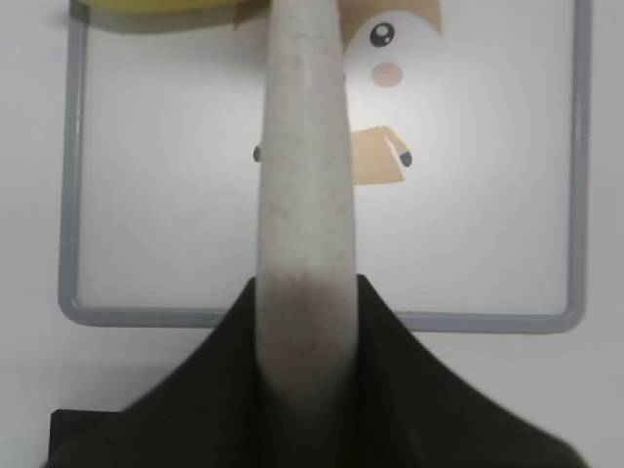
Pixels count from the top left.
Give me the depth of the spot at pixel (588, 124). 20.3 cm
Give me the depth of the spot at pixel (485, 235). 20.3 cm
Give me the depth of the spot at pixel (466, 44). 20.3 cm
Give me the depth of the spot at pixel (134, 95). 20.4 cm
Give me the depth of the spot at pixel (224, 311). 20.3 cm
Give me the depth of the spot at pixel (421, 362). 8.0 cm
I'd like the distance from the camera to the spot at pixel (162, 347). 20.8 cm
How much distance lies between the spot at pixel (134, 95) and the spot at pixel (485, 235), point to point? 16.0 cm
